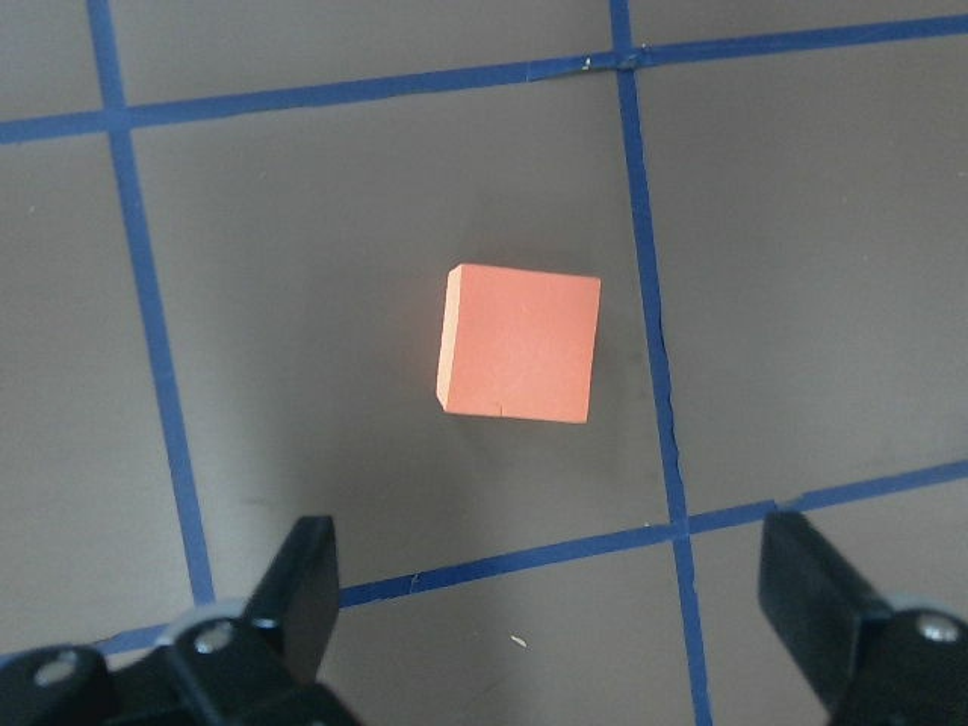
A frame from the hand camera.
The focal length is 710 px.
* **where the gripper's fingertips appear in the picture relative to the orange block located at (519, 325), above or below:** below
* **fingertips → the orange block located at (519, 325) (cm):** 14.2
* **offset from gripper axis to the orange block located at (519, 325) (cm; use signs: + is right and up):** [-0.5, 2.5]
